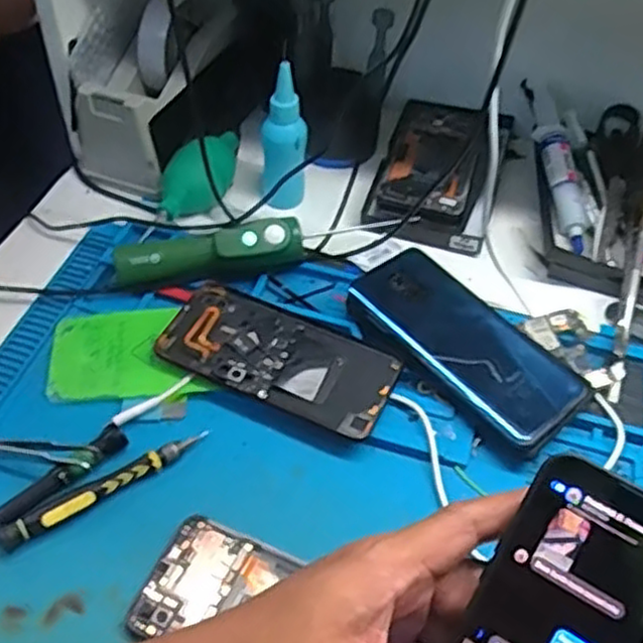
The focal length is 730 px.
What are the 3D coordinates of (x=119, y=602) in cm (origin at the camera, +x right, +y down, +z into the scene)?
(-11.1, 15.5, 40.5)

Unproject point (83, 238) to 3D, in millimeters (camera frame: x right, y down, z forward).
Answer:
(-188, -66, 580)

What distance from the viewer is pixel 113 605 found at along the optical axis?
403 millimetres

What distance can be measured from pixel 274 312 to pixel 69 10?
0.277 m

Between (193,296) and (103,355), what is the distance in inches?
2.88

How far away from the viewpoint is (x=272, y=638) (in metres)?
0.279

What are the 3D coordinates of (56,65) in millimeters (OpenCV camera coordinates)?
(-202, -195, 559)

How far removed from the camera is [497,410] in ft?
1.519

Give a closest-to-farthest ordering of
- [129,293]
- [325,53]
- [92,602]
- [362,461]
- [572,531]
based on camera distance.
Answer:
[572,531] < [92,602] < [362,461] < [129,293] < [325,53]

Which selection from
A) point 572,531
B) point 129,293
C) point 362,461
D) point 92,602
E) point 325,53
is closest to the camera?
point 572,531

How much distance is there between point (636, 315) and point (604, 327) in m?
0.028

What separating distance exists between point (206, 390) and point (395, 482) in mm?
136

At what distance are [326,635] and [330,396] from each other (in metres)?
0.215

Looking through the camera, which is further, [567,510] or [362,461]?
[362,461]

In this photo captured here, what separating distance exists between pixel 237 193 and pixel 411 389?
26.2 cm

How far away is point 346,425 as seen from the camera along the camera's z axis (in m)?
0.466

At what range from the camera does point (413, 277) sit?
532 millimetres

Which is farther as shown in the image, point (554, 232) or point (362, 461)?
point (554, 232)

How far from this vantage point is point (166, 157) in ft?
1.952

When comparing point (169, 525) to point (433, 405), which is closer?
point (169, 525)

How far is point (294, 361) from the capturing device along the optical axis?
492 millimetres

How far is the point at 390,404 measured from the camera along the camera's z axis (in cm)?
47.8

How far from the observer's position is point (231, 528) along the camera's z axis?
1.399ft
